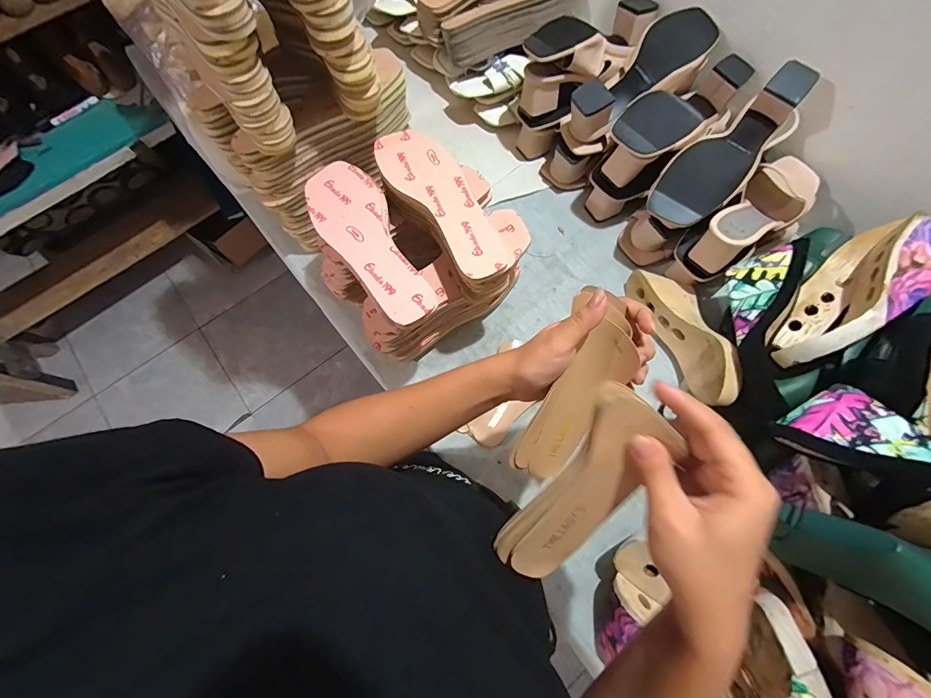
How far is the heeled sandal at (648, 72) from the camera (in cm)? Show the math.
Edges: (575, 138), (713, 18)
True size: about 27.2 cm
Size in pixels = sqrt((713 - 575)^2 + (138 - 18)^2) = 183 px
Focal length: about 400 px
Distance from the camera = focal length * true size / size in pixels = 400 * 27.2 / 183 = 59.5 cm
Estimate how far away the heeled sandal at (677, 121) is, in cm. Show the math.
Edges: (600, 168), (752, 67)
True size: about 26.6 cm
Size in pixels = sqrt((752 - 600)^2 + (168 - 67)^2) = 182 px
Distance from the camera = focal length * true size / size in pixels = 400 * 26.6 / 182 = 58.5 cm
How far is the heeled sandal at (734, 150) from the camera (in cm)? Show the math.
Edges: (652, 217), (819, 74)
True size: about 30.0 cm
Size in pixels = sqrt((819 - 652)^2 + (217 - 74)^2) = 220 px
Distance from the camera = focal length * true size / size in pixels = 400 * 30.0 / 220 = 54.5 cm
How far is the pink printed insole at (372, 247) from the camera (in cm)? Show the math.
Edges: (325, 167), (409, 324)
True size: about 20.5 cm
Size in pixels = sqrt((409 - 325)^2 + (324 - 167)^2) = 178 px
Distance from the camera = focal length * true size / size in pixels = 400 * 20.5 / 178 = 46.1 cm
